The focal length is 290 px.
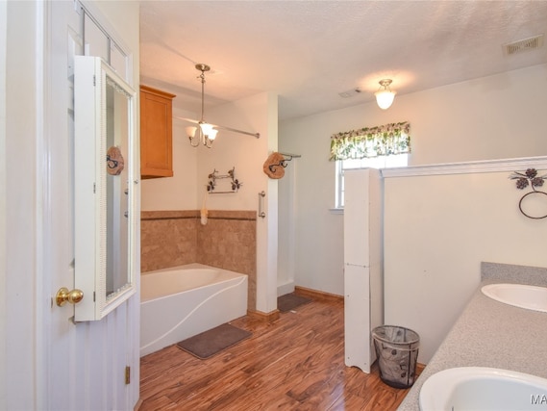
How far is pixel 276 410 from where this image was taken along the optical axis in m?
1.83

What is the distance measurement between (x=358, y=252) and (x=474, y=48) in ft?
6.27

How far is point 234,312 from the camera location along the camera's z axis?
10.7 ft

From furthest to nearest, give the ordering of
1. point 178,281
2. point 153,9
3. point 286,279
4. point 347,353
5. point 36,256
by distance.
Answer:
point 286,279
point 178,281
point 347,353
point 153,9
point 36,256

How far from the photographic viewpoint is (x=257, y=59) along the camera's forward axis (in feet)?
8.41

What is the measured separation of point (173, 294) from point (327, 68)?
2577 millimetres

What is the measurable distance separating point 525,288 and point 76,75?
251 centimetres

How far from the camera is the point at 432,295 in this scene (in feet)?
7.07

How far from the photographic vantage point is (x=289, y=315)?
3.43m

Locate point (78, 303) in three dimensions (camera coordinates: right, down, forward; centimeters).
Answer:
(-76, 38, 116)

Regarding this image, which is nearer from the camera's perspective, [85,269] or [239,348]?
[85,269]

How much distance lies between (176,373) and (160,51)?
259cm

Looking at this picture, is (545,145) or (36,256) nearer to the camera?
(36,256)

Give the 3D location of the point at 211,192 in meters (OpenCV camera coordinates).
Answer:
(-0.83, -0.18, 3.96)

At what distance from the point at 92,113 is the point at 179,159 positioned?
296cm

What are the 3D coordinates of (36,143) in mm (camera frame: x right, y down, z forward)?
(-791, -205, 999)

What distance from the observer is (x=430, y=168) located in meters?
2.13

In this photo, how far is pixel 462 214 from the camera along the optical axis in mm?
2010

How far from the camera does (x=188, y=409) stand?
186 centimetres

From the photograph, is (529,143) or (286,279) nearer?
(529,143)

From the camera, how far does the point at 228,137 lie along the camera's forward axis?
371 cm

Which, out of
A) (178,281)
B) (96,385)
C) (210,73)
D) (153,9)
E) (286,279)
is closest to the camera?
(96,385)

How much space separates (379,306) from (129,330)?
1.84m
